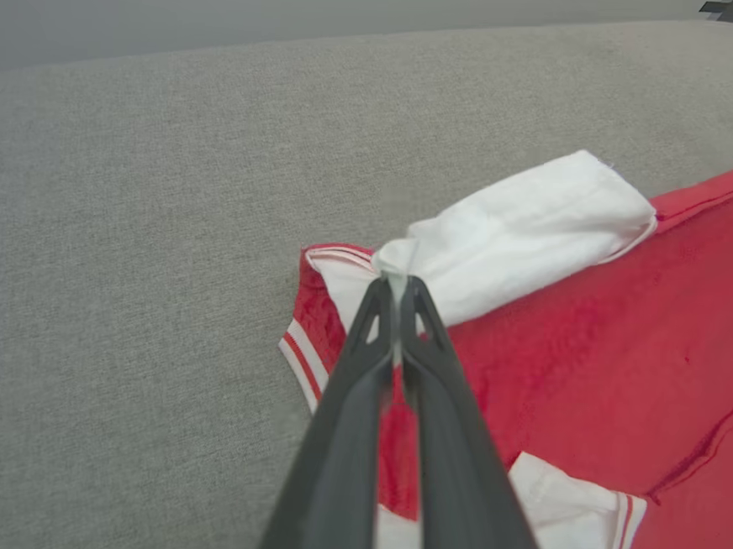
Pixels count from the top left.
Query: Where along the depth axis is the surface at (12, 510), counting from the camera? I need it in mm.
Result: 165
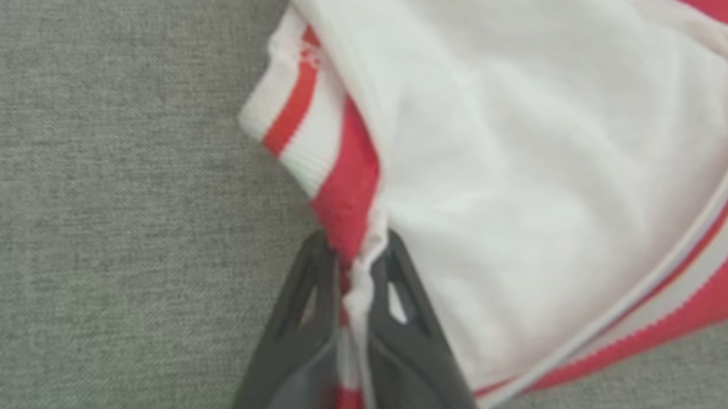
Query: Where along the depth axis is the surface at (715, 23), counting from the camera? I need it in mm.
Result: 181
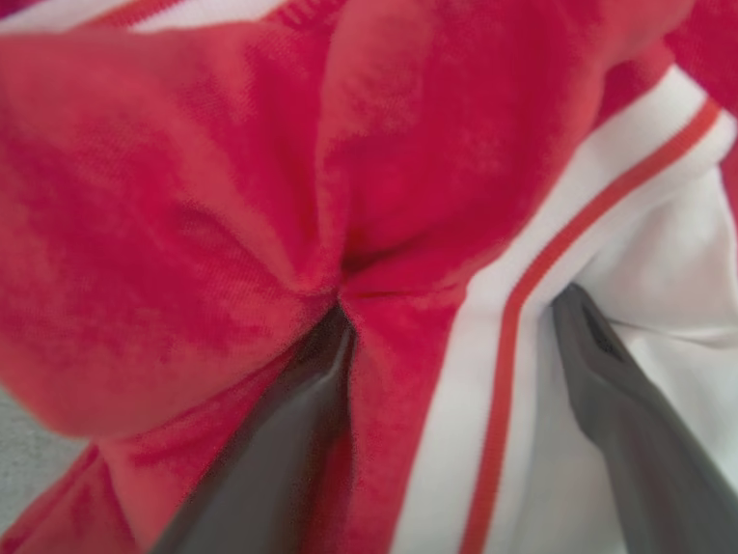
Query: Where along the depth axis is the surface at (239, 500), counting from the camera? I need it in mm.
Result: 67
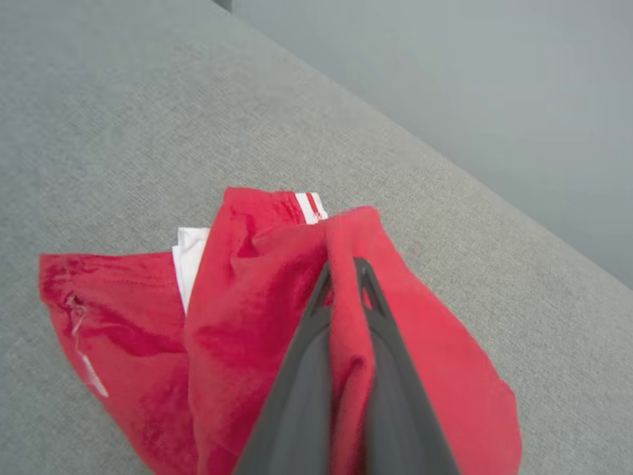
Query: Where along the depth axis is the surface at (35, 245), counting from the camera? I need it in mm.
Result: 186
